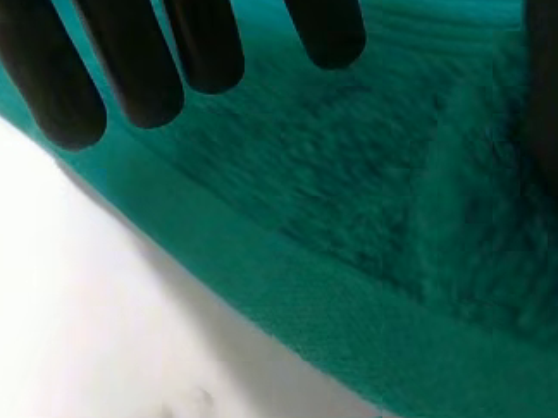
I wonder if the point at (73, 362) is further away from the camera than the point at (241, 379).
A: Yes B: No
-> A
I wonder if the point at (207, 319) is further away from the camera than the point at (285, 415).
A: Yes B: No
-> A
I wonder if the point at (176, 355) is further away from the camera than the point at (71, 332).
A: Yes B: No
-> B
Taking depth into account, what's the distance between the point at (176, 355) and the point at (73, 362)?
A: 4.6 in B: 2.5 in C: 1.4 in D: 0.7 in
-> C
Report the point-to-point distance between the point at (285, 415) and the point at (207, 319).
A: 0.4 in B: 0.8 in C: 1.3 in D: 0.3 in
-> C
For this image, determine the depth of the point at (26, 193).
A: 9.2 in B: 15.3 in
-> A
